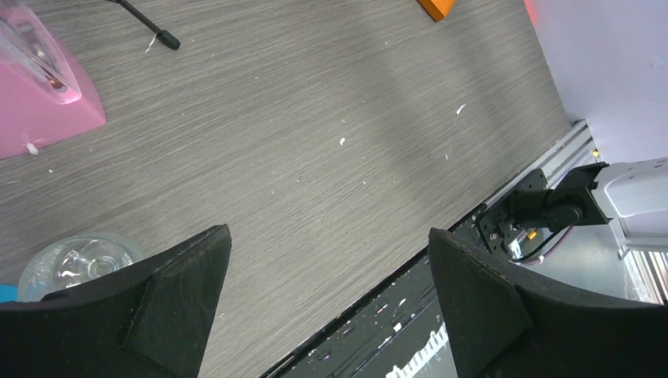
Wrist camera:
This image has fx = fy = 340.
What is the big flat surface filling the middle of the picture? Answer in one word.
Table
is the surface at (510,279) behind the surface at (175,39) depth-wise
(yes/no)
No.
What's the distance from my viewpoint to the pink box located at (40,102), in centimeters?
24.8
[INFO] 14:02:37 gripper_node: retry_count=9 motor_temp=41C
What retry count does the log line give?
9 retries
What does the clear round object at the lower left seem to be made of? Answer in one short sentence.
It seems to be made of clear plastic or glass.
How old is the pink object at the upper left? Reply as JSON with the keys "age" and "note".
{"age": null, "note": "The photo can't show how old it is."}
